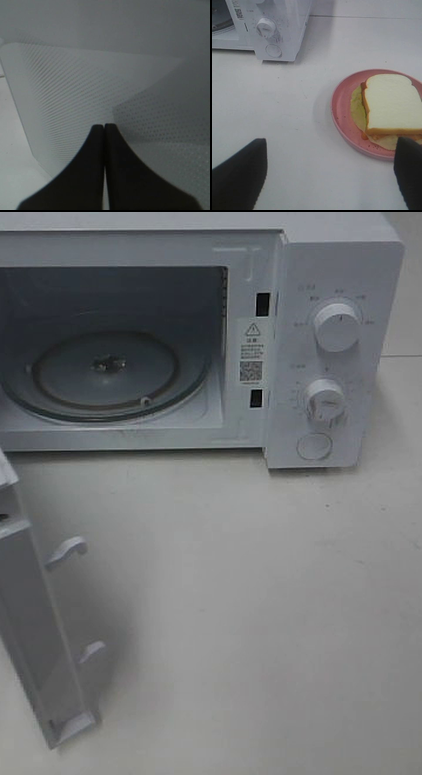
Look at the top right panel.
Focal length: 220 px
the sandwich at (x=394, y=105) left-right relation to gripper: right
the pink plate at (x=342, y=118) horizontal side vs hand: right
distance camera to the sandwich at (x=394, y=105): 39 cm
